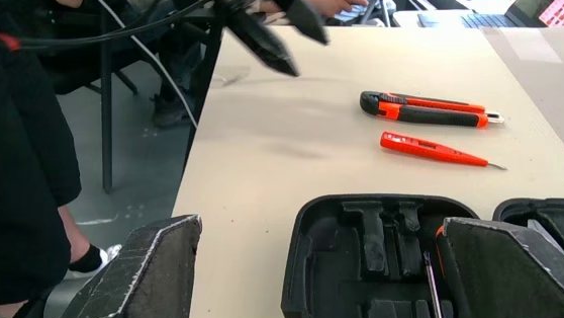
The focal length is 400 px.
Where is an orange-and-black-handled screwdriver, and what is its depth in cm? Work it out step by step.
Location: (408, 145)
Edges: (381, 138), (506, 169)
Apparent span = sqrt((506 - 381)**2 + (169 - 138)**2) = 129 px
True span ~ 12.2 cm
Distance from the camera = focal length * true span / apparent span = 400 * 12.2 / 129 = 37.8 cm
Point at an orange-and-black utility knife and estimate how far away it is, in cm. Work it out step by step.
Location: (404, 107)
Edges: (360, 102), (502, 121)
Apparent span = sqrt((502 - 360)**2 + (121 - 102)**2) = 143 px
True span ~ 15.3 cm
Distance from the camera = focal length * true span / apparent span = 400 * 15.3 / 143 = 42.8 cm
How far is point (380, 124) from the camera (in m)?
0.433
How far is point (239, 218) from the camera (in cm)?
33.3
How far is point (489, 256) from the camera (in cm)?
8.2
